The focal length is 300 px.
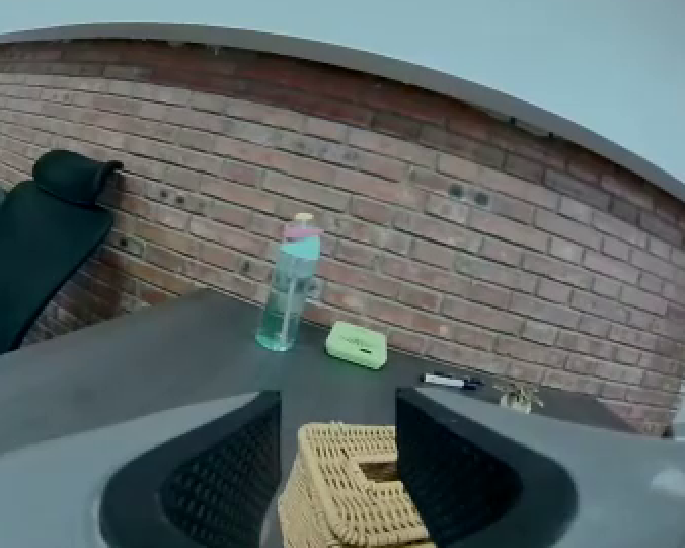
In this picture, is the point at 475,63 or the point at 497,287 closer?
the point at 475,63

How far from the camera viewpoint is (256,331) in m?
0.661

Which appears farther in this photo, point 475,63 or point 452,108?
point 452,108

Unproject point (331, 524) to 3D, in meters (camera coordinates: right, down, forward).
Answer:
(-0.007, 0.157, 0.166)

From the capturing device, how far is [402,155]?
742 mm

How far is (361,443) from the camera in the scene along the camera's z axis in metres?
0.256

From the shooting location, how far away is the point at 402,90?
0.717 metres

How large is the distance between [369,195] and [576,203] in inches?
23.06

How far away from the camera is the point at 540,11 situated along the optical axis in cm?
52.8

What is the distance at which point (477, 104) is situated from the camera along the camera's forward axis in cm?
67.3

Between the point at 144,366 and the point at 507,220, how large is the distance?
0.846 meters

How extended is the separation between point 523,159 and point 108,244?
1.273 metres

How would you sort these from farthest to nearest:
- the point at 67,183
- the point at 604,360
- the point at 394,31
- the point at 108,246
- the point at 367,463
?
the point at 108,246
the point at 604,360
the point at 67,183
the point at 394,31
the point at 367,463

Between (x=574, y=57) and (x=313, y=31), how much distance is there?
25.97 inches

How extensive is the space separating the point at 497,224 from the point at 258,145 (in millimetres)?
678

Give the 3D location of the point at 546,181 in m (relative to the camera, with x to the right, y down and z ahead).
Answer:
(0.555, -0.242, 0.713)

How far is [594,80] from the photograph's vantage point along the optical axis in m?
0.541

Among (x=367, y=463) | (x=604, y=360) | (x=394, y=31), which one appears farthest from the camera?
(x=604, y=360)

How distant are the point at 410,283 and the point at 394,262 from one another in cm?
6.8

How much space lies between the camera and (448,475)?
85mm

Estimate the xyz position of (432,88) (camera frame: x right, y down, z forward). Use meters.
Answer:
(0.226, -0.460, 0.661)

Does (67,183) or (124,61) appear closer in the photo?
(67,183)

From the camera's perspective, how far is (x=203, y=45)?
2.442ft
